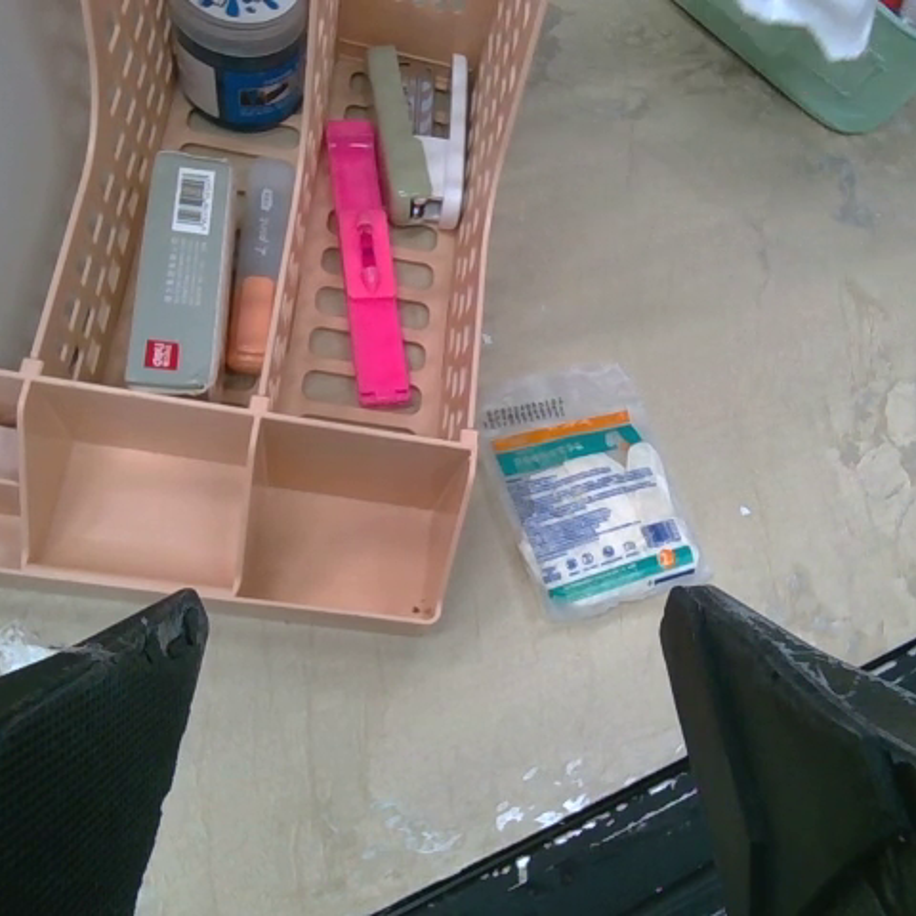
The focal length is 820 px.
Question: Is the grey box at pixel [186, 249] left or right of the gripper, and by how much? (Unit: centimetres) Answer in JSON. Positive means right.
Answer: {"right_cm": -12.2}

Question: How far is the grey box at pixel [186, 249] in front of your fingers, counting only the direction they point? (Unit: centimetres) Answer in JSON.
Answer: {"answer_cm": 21.8}

